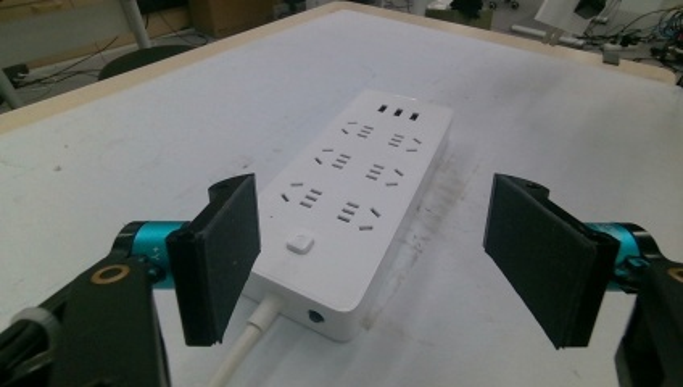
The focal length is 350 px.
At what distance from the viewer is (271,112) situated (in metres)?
0.351

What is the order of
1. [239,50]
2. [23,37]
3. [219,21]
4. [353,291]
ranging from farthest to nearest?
[219,21] → [23,37] → [239,50] → [353,291]

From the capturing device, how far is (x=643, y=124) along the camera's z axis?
1.140 ft

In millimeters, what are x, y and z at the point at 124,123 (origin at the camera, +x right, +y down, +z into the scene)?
(-207, -67, 331)

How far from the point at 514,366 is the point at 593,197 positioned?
0.539 ft

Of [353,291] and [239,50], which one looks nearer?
[353,291]

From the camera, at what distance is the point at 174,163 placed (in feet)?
0.942

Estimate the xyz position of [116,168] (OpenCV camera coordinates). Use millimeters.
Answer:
(-182, -20, 281)

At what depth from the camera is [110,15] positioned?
1.550 meters

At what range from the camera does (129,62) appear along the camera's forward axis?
99.0 centimetres

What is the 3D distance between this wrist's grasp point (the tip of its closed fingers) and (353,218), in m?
0.093

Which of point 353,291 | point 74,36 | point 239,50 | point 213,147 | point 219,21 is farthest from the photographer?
point 219,21

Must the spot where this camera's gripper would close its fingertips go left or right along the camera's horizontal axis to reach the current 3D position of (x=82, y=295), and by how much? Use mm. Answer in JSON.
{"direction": "left", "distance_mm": 55}

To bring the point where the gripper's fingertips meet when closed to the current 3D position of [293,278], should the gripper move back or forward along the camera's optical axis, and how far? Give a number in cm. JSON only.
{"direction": "forward", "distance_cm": 6.1}

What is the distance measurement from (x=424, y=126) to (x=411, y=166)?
0.055 meters

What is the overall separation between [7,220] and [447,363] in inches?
11.69

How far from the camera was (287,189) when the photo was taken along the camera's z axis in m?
0.221

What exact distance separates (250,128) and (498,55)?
0.359m

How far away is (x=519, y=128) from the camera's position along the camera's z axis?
33.7 cm

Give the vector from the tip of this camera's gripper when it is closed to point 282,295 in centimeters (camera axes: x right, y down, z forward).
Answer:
(-3.9, 4.9, 6.4)

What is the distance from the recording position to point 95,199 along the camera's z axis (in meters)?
0.255

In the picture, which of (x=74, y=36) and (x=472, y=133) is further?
(x=74, y=36)

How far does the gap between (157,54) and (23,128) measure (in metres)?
0.821

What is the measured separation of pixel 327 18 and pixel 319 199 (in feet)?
1.549

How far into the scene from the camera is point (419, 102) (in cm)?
30.9

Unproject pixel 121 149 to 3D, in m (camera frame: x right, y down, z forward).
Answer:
(-0.191, -0.038, 0.301)

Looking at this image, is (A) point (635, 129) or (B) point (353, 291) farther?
(A) point (635, 129)
